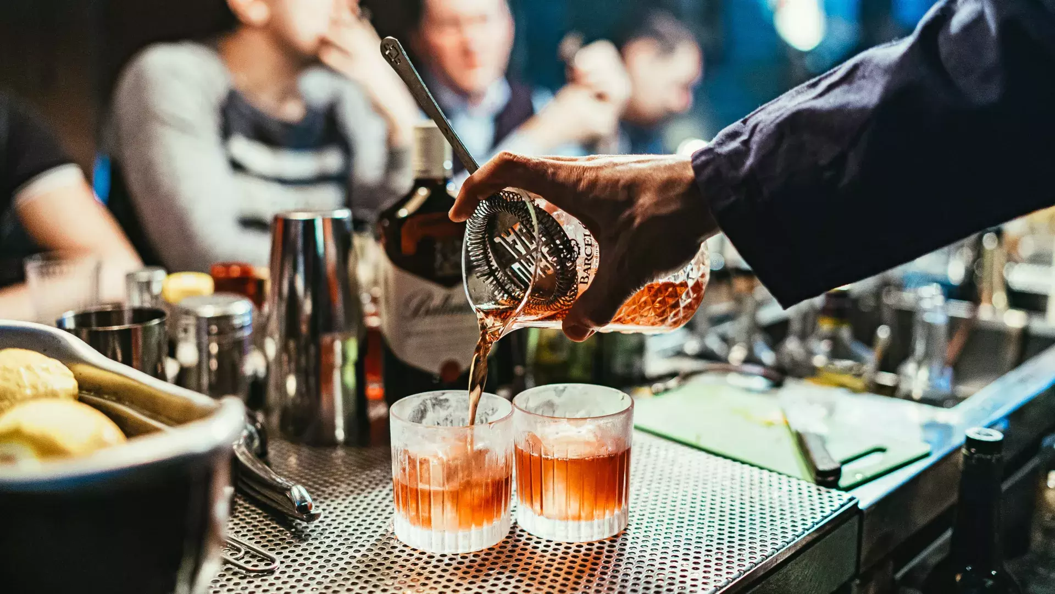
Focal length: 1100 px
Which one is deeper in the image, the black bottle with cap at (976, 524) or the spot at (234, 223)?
The farther one is the spot at (234, 223).
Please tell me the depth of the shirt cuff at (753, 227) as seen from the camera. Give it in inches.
Looks like 26.7 inches.
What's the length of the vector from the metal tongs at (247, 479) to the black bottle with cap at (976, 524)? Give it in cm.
Somewhere around 51.4 centimeters.
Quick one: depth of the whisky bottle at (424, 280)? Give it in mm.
896 millimeters.
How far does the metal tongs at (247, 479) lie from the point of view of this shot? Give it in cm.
75.9 centimeters.
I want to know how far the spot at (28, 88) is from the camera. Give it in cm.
The camera is 89.0 centimeters from the spot at (28, 88).
